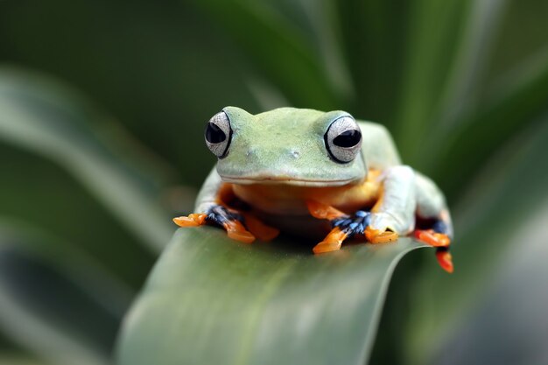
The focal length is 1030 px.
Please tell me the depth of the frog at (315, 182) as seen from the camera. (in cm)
Its depth is about 16.1 cm.

